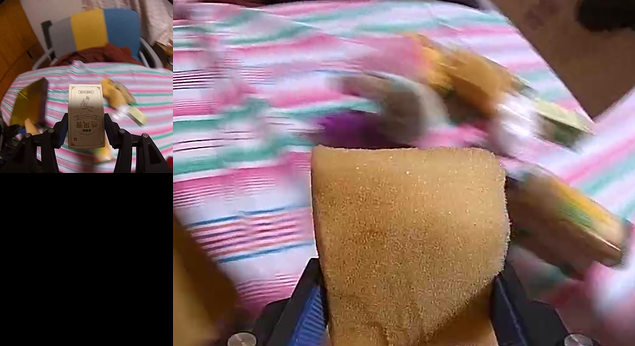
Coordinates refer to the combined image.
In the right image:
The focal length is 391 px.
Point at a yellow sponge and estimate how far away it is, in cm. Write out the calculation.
Location: (410, 234)
Edges: (321, 265), (507, 245)
Span in the image = sqrt((507 - 321)^2 + (265 - 245)^2) = 187 px
Physical span ≈ 5.3 cm
Depth = focal length * physical span / span in the image = 391 * 5.3 / 187 = 11.1 cm
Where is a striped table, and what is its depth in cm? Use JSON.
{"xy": [240, 114], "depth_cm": 29.5}
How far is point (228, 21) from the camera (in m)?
0.403
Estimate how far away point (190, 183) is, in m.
0.242
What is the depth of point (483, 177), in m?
0.114
